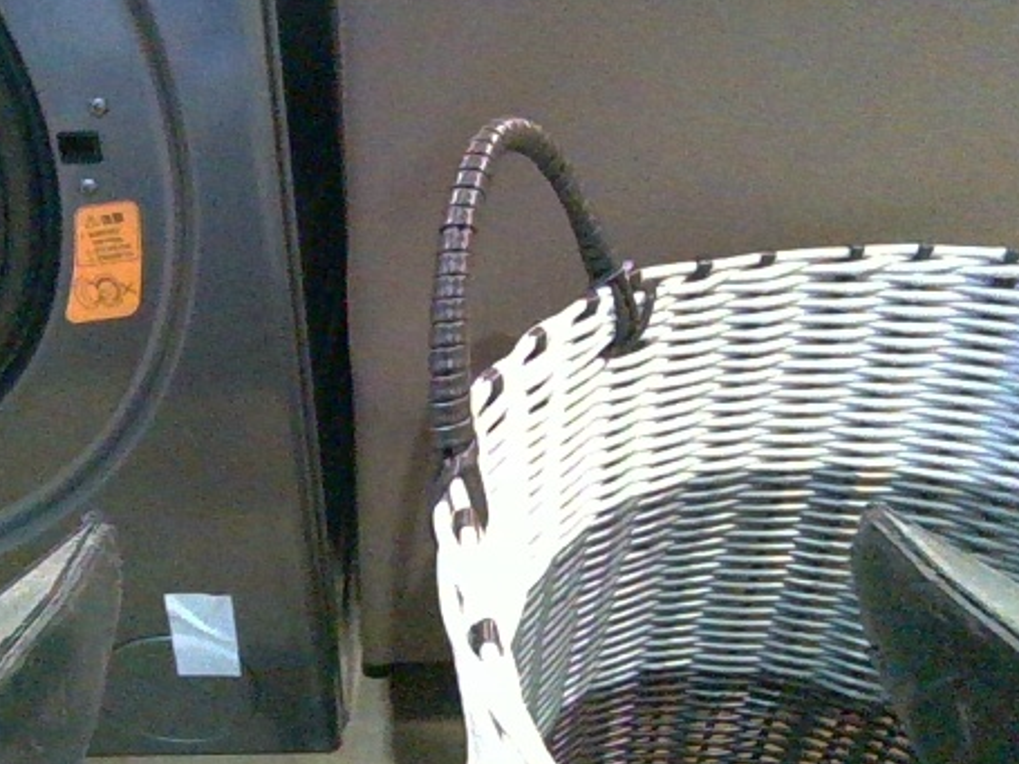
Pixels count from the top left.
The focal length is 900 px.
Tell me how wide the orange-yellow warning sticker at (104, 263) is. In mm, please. 34 mm.
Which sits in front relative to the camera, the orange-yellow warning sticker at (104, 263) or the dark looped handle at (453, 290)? The dark looped handle.
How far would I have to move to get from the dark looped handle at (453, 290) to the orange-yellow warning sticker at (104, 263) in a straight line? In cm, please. 24.0 cm.
